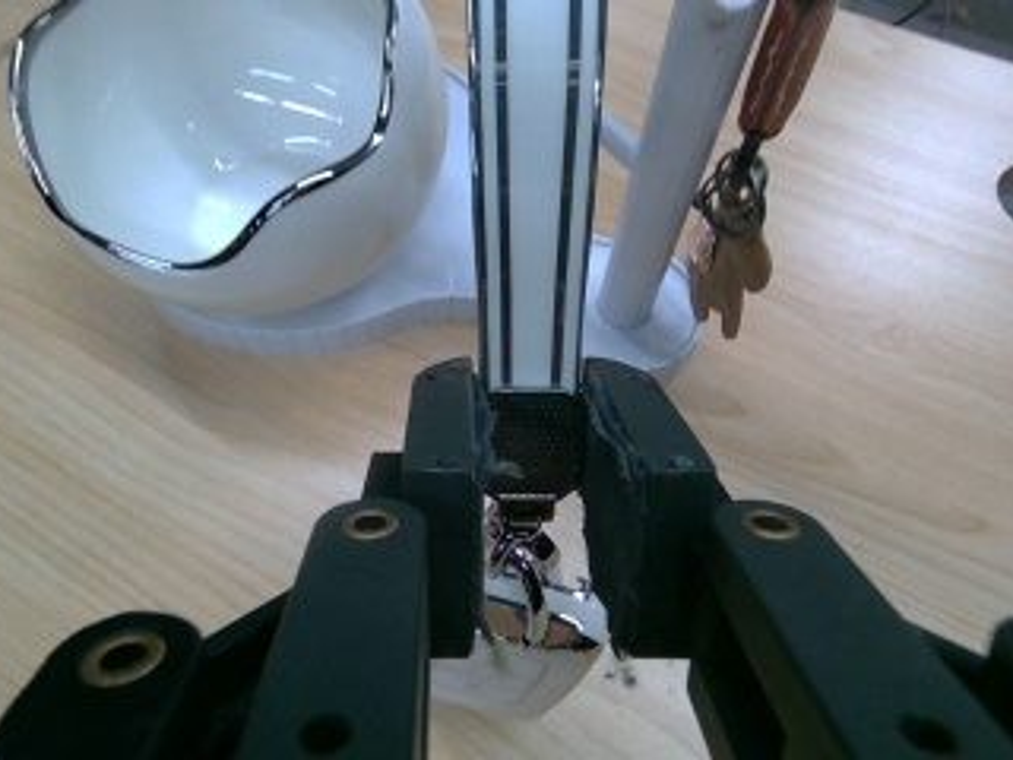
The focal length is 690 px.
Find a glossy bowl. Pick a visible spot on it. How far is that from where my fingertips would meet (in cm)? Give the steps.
Where the fingertips would meet: pixel (527, 432), depth ≈ 11.2 cm
Glossy bowl: pixel (229, 121), depth ≈ 25.8 cm
Ahead = object depth - fingertip depth = 25.8 - 11.2 = 14.6 cm
Right of the fingertips ≈ -10.0 cm
Down from the fingertips ≈ -10.6 cm
Straight-line distance = √(ahead² + right² + down²) = √(14.6² + (-10.0)² + (-10.6)²) = 20.6 cm
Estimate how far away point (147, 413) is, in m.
0.247
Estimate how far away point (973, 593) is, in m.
0.212
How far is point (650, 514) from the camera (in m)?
0.073
